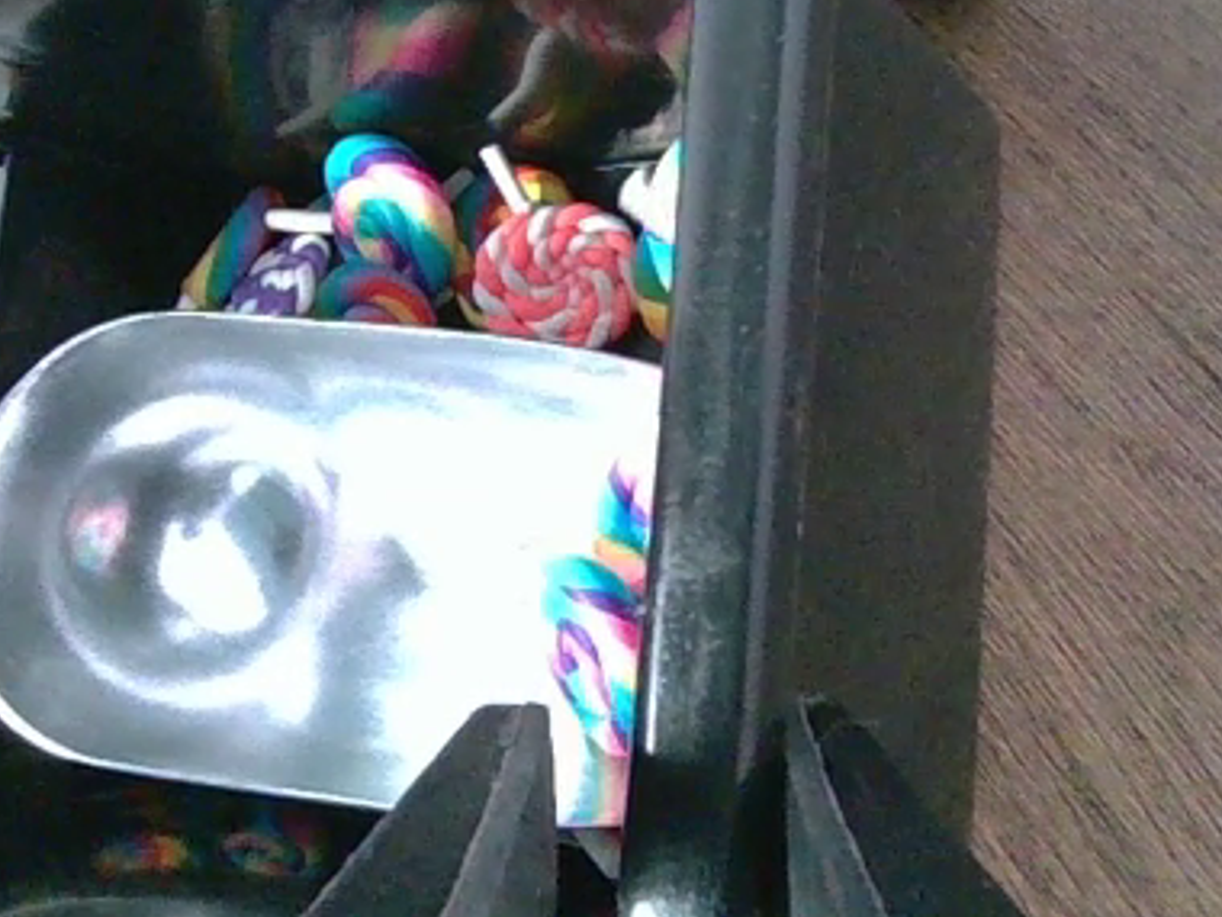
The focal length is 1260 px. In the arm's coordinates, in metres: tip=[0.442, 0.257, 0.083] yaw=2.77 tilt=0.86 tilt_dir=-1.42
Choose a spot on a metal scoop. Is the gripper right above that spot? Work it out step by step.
Metal scoop: pixel (246, 545)
Spot straight below the gripper: (657, 775)
Offset right in the picture ≈ -0.076 m
Offset up in the picture ≈ 0.023 m
Picture right, in the arm's axes = (cos(yaw), sin(yaw)) = (cos(2.77), sin(2.77)) = (-0.932, 0.363)
Picture up, in the arm's axes = (-sin(yaw), cos(yaw)) = (-0.363, -0.932)
Move = offset right × picture right + offset up × picture up = -0.076 × (-0.932, 0.363) + 0.023 × (-0.363, -0.932) = (0.062, -0.049) m
Goal = tip + move = (0.442, 0.257) + (0.062, -0.049) = (0.504, 0.208) m
Length of the move = √(0.062² + (-0.049)²) = 0.079 m
Lined up (within 0.02 m)? 0.079 ≥ 0.02, so no
